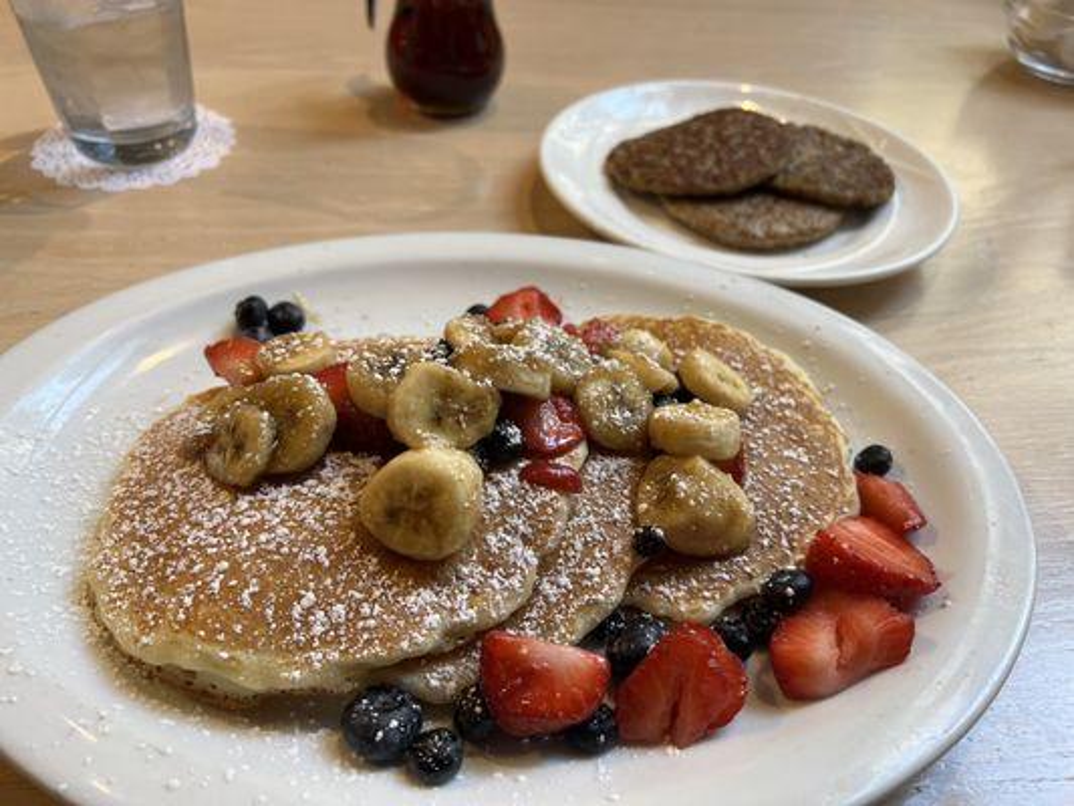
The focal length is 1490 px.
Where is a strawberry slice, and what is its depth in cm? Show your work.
Pixel: (837, 643)
Opposite edges: (772, 667), (909, 617)
Apparent size = √((909 - 772)² + (667 - 617)²) = 146 px
Physical size ≈ 3.8 cm
Depth = focal length · physical size / apparent size = 1490 · 3.8 / 146 = 38.8 cm
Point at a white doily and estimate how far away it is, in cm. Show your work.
Pixel: (142, 176)
Opposite edges: (35, 168), (234, 144)
Apparent size = √((234 - 35)² + (168 - 144)²) = 200 px
Physical size ≈ 8.5 cm
Depth = focal length · physical size / apparent size = 1490 · 8.5 / 200 = 63.3 cm
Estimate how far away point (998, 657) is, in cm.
38.5
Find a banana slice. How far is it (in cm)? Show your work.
Pixel: (424, 502)
Opposite edges: (365, 526), (480, 478)
Apparent size = √((480 - 365)² + (526 - 478)²) = 125 px
Physical size ≈ 3.3 cm
Depth = focal length · physical size / apparent size = 1490 · 3.3 / 125 = 39.3 cm
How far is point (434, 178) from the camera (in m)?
0.648
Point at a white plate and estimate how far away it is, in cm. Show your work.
Pixel: (661, 234)
Opposite edges: (541, 146), (952, 226)
Apparent size = √((952 - 541)² + (226 - 146)²) = 419 px
Physical size ≈ 17.4 cm
Depth = focal length · physical size / apparent size = 1490 · 17.4 / 419 = 61.9 cm
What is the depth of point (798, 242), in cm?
58.5
